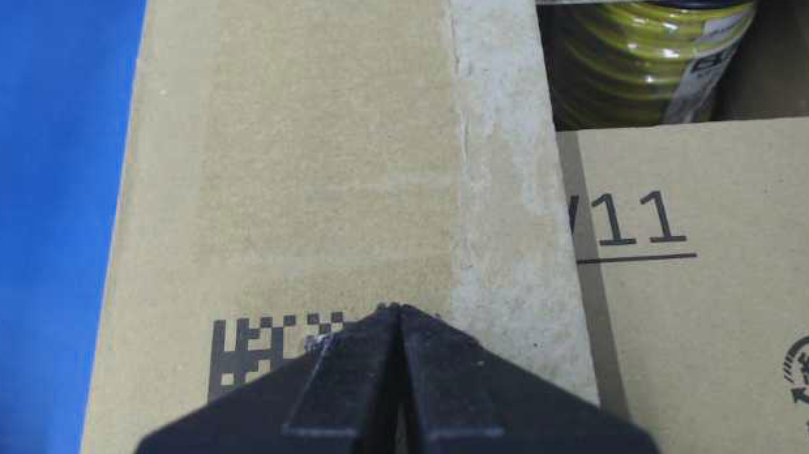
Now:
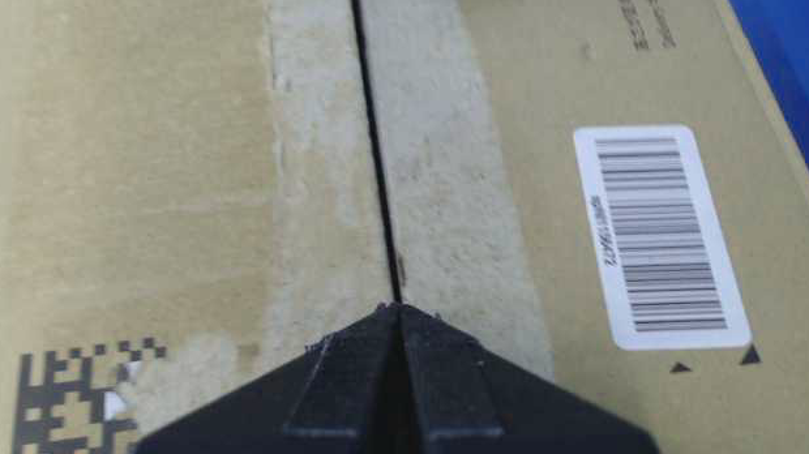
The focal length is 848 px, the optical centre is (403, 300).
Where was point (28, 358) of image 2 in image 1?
[221, 324]
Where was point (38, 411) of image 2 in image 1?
[232, 376]
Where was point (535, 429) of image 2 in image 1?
on the gripper
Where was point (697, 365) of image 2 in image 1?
out of view
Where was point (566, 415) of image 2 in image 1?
on the gripper
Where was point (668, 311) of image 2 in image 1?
out of view
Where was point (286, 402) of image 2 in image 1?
on the gripper
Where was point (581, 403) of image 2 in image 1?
on the gripper
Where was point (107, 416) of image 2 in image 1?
hidden
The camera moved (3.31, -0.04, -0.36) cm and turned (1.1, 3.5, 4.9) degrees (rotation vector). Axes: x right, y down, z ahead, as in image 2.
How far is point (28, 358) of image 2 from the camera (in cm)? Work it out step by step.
Match in image 1: (221, 324)
Lens distortion: small
With the camera's turn undone = (221, 324) rotated by (-1.1, -3.5, -4.9) degrees = (169, 359)
Disparity in x = 169 - 28 = 141 px
Pixels from centre = 169 - 403 = -234 px
Depth = (focal length * move right - pixels from centre * move ahead) / disparity = (848 * 3.31 - (-234) * (-0.36)) / 141 = (2806.88 - 84.24) / 141 = 2722.64 / 141 = 19.3 cm
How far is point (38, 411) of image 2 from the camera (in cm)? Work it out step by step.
Match in image 1: (232, 376)
Lens distortion: small
With the camera's turn undone = (232, 376) rotated by (-1.1, -3.5, -4.9) degrees = (185, 410)
Disparity in x = 185 - 38 = 147 px
Pixels from centre = 185 - 403 = -218 px
Depth = (focal length * move right - pixels from centre * move ahead) / disparity = (848 * 3.31 - (-218) * (-0.36)) / 147 = (2806.88 - 78.48) / 147 = 2728.4 / 147 = 18.6 cm
